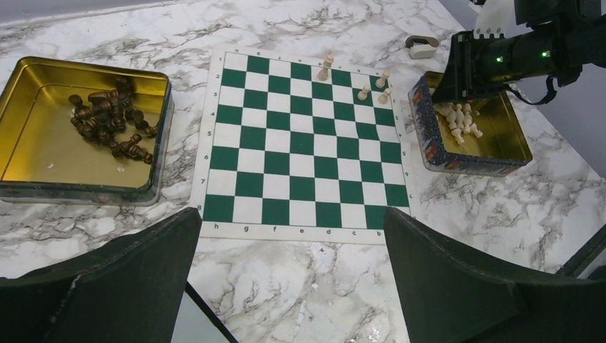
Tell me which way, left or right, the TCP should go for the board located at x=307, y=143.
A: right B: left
A
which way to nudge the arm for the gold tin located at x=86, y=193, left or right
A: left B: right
A
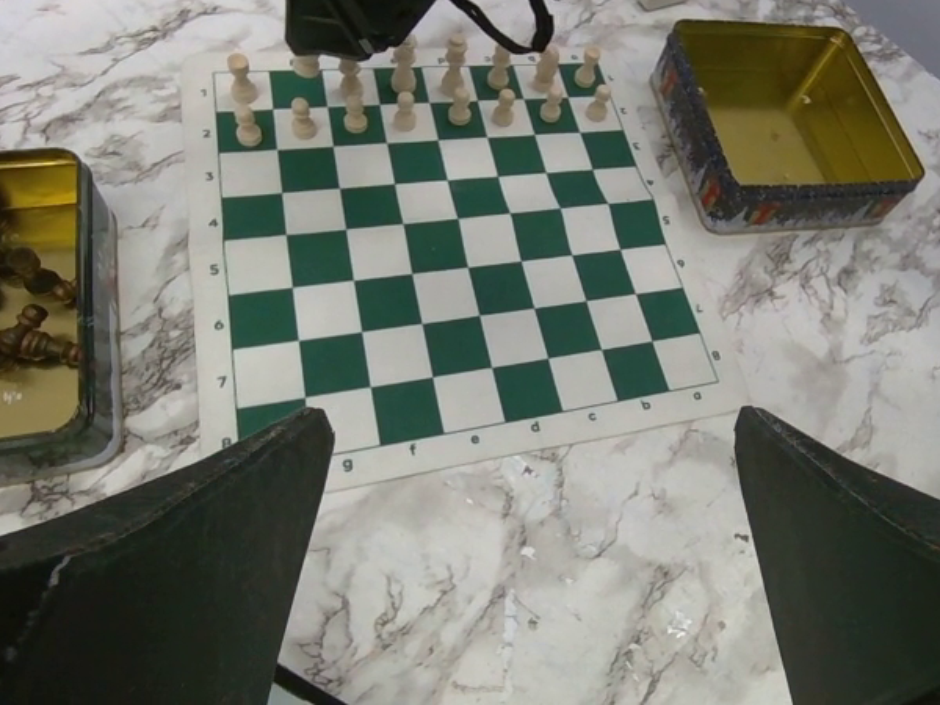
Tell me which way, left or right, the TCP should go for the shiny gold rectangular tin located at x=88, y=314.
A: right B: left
B
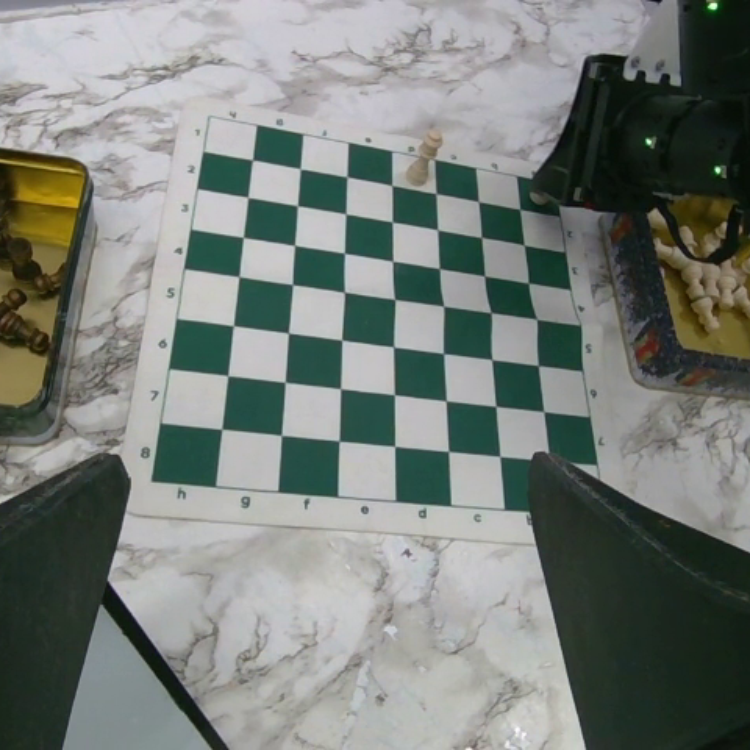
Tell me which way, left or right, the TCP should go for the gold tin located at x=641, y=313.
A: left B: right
B
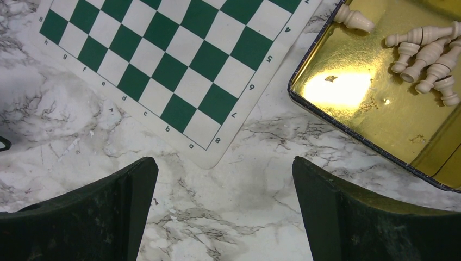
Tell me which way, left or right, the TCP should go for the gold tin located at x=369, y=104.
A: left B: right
B
